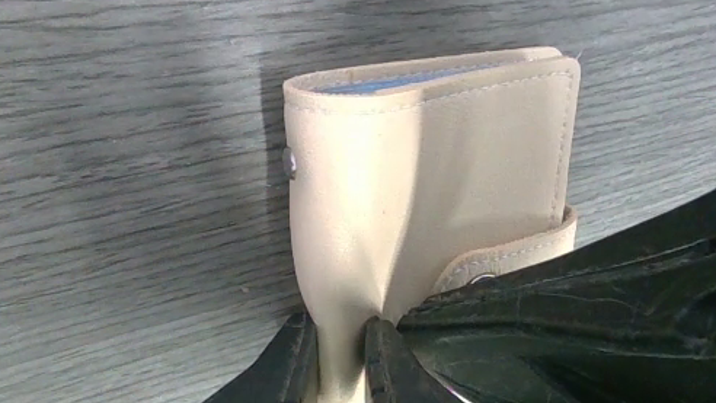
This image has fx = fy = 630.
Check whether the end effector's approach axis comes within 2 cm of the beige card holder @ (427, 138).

no

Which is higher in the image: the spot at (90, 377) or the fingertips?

the fingertips

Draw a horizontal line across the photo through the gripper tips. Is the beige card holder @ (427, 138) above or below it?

above

